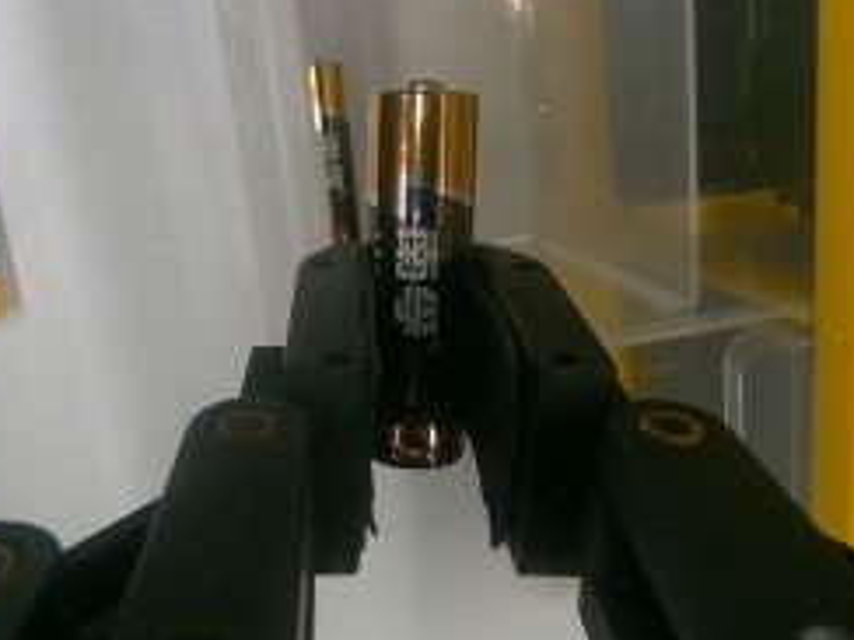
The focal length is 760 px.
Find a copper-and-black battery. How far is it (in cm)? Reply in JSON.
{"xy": [421, 117], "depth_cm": 10.0}
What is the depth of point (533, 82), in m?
0.23
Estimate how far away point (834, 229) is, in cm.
12.9
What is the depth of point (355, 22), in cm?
22.0
